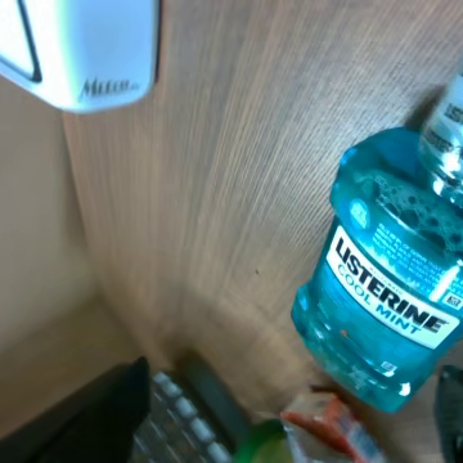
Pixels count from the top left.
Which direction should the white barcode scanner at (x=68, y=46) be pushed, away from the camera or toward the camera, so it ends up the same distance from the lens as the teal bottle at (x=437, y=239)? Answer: toward the camera
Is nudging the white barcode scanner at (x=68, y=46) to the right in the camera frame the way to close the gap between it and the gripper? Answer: yes
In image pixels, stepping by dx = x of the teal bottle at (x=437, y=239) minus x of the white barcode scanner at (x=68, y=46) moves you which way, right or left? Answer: right
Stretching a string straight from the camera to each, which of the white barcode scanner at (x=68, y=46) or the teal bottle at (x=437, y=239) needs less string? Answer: the teal bottle
